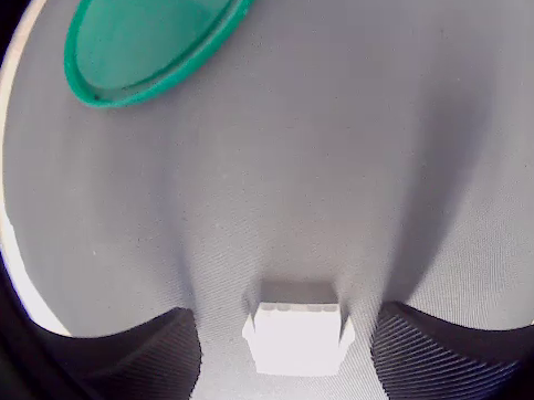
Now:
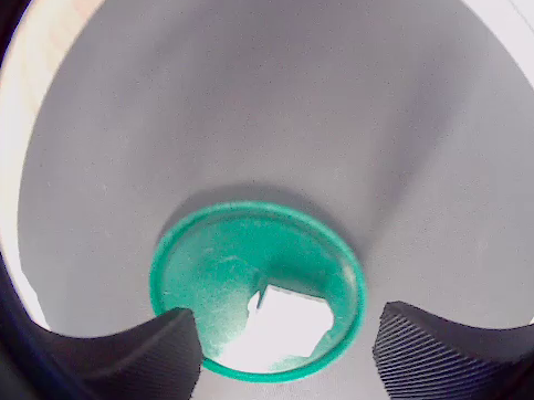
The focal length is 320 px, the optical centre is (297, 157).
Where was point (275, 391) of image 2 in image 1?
[195, 136]
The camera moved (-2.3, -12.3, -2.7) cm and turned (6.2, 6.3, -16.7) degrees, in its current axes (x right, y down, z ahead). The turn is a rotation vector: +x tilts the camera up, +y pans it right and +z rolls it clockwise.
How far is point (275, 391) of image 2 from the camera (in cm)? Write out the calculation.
In image 1: (195, 136)
Lens distortion: too large to triangulate
Depth by eye ~ 10.4 cm
